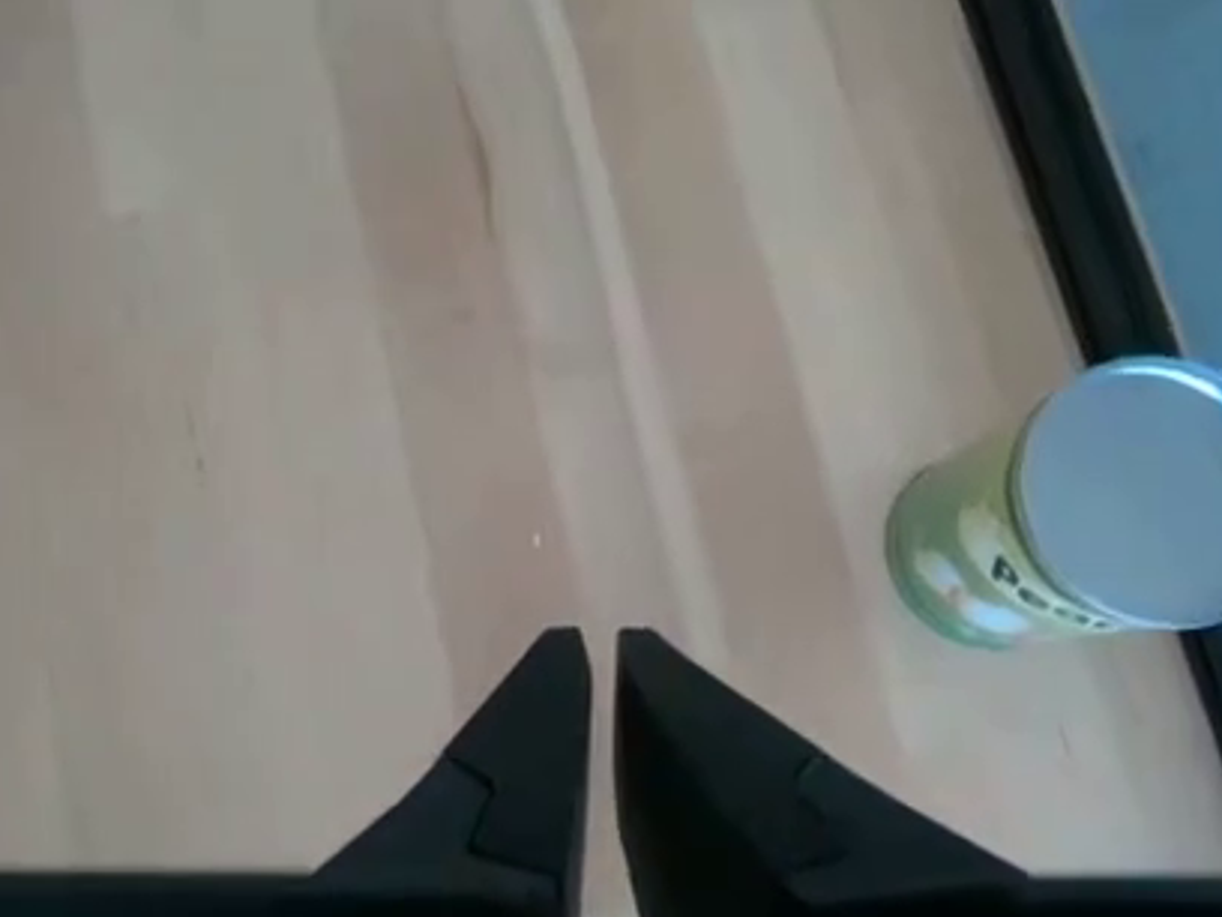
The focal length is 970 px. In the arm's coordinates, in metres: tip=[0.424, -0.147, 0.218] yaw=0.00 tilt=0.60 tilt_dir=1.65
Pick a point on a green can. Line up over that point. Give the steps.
Green can: pixel (1100, 516)
Going straight down, the gripper lands at: (563, 737)
Offset right in the image ≈ 0.132 m
Offset up in the image ≈ 0.051 m
Image right, in the arm's axes = (cos(yaw), sin(yaw)) = (cos(0.00), sin(0.00)) = (1.000, 0.000)
Image up, in the arm's axes = (-sin(yaw), cos(yaw)) = (0.000, 1.000)
Move = offset right × image right + offset up × image up = 0.132 × (1.000, 0.000) + 0.051 × (0.000, 1.000) = (0.132, 0.051) m
Goal = tip + move = (0.424, -0.147) + (0.132, 0.051) = (0.556, -0.096) m
Length of the move = √(0.132² + 0.051²) = 0.142 m
Lined up before moving (within 0.02 m)? 0.142 ≥ 0.02, so no
